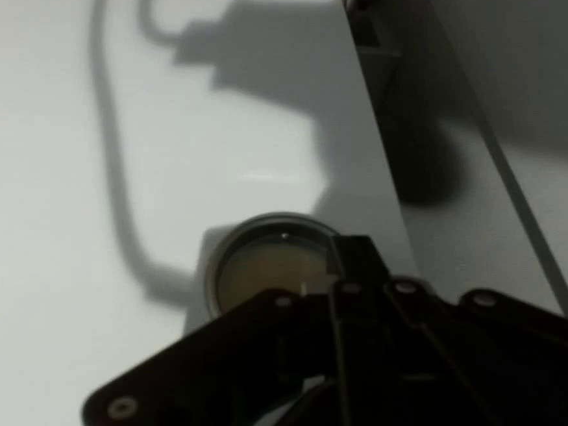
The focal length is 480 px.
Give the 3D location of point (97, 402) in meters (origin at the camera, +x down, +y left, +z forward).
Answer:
(0.034, 0.034, 0.084)

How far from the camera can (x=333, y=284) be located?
0.131 meters

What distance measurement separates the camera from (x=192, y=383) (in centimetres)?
9.0

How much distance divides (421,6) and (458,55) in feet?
0.398

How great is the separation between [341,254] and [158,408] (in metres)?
0.082

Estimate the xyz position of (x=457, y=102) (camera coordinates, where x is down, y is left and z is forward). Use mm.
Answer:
(-106, -166, 466)

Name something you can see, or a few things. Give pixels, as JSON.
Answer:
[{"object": "white closet door", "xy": [4, 175]}]

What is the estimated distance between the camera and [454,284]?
0.473 metres

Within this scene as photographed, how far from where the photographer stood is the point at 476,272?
435mm

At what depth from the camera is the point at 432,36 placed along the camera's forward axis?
0.523m

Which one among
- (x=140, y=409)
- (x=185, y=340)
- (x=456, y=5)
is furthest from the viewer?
(x=456, y=5)

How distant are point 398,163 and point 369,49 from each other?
0.536 feet

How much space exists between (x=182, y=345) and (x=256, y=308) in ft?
0.071

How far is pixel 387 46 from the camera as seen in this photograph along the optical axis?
64.3 centimetres

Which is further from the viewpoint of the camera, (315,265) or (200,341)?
(315,265)

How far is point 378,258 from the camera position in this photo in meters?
0.150

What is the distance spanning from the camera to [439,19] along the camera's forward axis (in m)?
0.502
